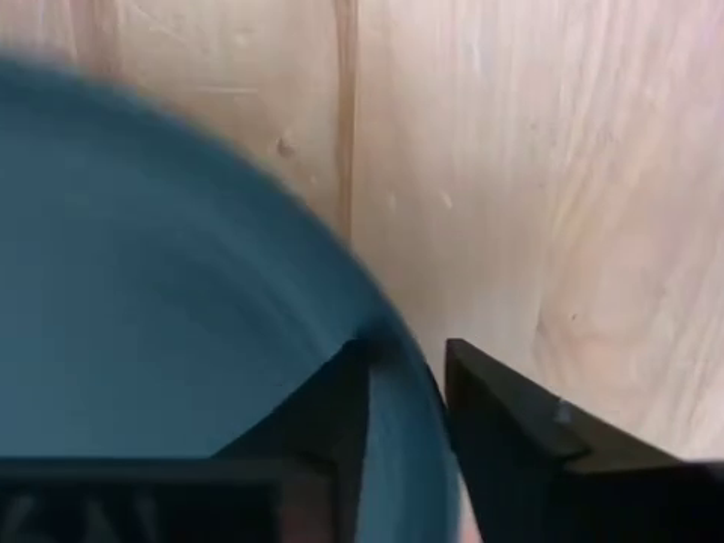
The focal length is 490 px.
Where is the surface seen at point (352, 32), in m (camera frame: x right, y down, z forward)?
(-0.002, -0.047, 0.096)

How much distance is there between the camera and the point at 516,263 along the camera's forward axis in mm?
113

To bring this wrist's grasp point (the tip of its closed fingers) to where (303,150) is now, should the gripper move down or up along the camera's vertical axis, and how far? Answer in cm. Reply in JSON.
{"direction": "up", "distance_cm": 4.5}

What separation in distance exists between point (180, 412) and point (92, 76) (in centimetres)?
7.9

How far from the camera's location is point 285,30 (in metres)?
0.096

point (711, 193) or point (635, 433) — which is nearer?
point (711, 193)

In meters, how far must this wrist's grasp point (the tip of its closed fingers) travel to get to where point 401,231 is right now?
0.028

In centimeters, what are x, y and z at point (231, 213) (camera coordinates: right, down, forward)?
(-2.9, -1.3, 10.8)

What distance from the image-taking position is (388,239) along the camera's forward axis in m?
0.110

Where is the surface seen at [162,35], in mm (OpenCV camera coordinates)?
(-39, -46, 95)

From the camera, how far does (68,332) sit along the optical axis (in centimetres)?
11.6

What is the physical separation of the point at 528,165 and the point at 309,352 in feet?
0.213

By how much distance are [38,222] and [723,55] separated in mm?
150

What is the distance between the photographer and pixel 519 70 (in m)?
0.099

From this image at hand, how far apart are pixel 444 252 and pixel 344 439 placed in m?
0.057

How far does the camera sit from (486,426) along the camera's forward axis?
0.259 feet

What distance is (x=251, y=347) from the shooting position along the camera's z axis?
0.383ft

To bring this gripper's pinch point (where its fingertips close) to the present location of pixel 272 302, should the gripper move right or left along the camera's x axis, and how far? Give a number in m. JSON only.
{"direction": "left", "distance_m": 0.030}

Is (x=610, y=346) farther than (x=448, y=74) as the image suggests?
Yes

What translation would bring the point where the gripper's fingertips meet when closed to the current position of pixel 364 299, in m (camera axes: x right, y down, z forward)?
(-0.009, -0.013, 0.004)

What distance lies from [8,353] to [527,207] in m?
0.128

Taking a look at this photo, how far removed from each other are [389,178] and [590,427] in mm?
62

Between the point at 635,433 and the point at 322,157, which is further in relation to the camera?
the point at 635,433

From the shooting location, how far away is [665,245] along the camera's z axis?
112mm

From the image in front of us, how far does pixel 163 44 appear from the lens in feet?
0.315
